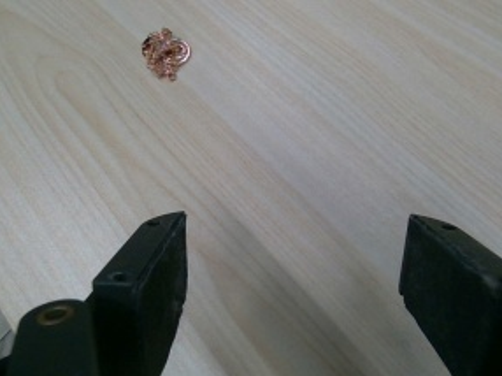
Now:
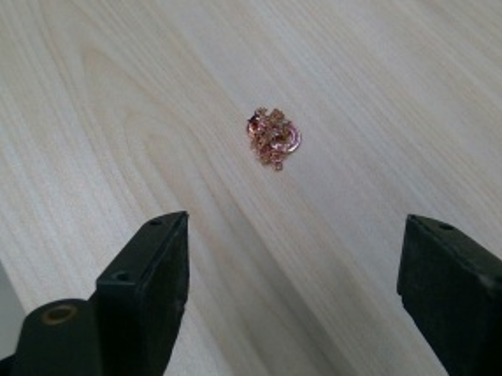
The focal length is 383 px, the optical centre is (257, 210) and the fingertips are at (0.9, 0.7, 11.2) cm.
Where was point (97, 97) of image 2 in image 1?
[10, 49]
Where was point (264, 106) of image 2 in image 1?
[156, 30]
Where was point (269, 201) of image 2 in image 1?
[171, 112]
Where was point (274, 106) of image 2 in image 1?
[165, 29]
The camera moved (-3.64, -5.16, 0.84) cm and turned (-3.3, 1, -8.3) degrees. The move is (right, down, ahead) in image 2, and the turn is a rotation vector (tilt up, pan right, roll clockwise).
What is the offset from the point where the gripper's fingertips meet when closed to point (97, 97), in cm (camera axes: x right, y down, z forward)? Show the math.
Match in image 1: (10, 49)
Lens distortion: small
With the camera's turn undone = (10, 49) rotated by (3.3, -1, 8.3) degrees = (22, -16)
Parallax in y = -16 - 97 = -113 px
Pixels from centre = -16 - 210 = -226 px
Depth = (focal length * move down - pixels from centre * move ahead) / parallax = (383 * (-5.16) - (-226) * 0.84) / (-113) = (-1976.28 - (-189.84)) / (-113) = -1786.44 / (-113) = 15.8 cm
Right of the camera = (x - centre x) * depth / focal length = (97 - 257) * 15.8 / 383 = -6.6 cm
Down from the camera = (y - centre y) * depth / focal length = (97 - 210) * 15.8 / 383 = -4.7 cm
Offset = (right, down, depth) - fingertips = (-6.6, -4.7, 15.8) - (0.9, 0.7, 11.2) = (-7.5, -5.4, 4.6) cm
Is that point where the fingertips would close? no
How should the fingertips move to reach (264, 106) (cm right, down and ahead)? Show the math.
Match in image 1: (156, 30)
Lens distortion: small
With the camera's turn undone = (156, 30) rotated by (3.3, -1, 8.3) degrees = (175, -12)
Parallax in y = -12 - 106 = -118 px
Pixels from centre = -12 - 210 = -222 px
Depth = (focal length * move down - pixels from centre * move ahead) / parallax = (383 * (-5.16) - (-222) * 0.84) / (-118) = (-1976.28 - (-186.48)) / (-118) = -1789.8 / (-118) = 15.2 cm
Right of the camera = (x - centre x) * depth / focal length = (264 - 257) * 15.2 / 383 = 0.3 cm
Down from the camera = (y - centre y) * depth / focal length = (106 - 210) * 15.2 / 383 = -4.1 cm
Offset = (right, down, depth) - fingertips = (0.3, -4.1, 15.2) - (0.9, 0.7, 11.2) = (-0.6, -4.8, 4.0) cm
Is that point where the fingertips would close? no
